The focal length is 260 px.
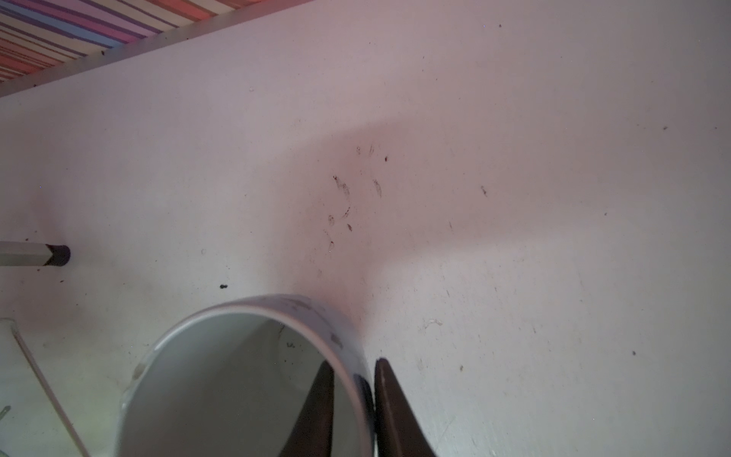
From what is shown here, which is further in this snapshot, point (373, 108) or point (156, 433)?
point (373, 108)

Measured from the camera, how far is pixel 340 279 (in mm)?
182

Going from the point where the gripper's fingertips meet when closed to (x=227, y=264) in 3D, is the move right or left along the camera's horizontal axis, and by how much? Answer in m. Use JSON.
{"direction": "left", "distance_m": 0.092}

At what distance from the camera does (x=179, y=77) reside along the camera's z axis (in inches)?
8.74

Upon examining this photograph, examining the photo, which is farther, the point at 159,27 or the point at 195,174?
the point at 159,27

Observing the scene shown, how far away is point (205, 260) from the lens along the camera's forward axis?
0.642ft

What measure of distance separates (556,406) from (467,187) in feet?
0.452

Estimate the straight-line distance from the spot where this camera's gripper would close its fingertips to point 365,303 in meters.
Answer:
0.084

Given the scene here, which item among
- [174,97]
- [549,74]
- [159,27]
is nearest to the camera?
[549,74]

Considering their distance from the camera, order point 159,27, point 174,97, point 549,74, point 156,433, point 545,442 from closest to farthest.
1. point 156,433
2. point 545,442
3. point 549,74
4. point 174,97
5. point 159,27

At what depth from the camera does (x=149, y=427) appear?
0.088 m

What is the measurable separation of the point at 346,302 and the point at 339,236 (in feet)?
0.144

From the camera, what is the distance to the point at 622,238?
6.43 inches

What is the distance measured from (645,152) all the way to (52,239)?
1.488 feet

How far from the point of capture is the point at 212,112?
213mm

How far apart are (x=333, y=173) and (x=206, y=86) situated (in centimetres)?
13.5

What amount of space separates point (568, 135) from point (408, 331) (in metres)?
0.168

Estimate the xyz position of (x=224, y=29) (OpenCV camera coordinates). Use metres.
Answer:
(-0.111, -0.163, 0.224)

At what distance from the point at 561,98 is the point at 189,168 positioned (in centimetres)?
28.5

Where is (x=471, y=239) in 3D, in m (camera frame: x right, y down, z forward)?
(0.083, 0.008, 0.174)

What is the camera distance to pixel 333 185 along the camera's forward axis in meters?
0.192

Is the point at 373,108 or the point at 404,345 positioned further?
the point at 373,108

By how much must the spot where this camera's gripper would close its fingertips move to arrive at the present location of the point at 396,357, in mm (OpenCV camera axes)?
(32, 31, 76)

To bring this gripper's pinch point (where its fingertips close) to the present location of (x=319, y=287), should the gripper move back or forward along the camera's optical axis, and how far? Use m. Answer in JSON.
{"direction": "forward", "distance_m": 0.088}

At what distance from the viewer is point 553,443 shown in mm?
153

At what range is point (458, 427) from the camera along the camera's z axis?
16.0cm

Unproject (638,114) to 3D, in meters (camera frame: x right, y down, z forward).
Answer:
(0.195, -0.072, 0.173)
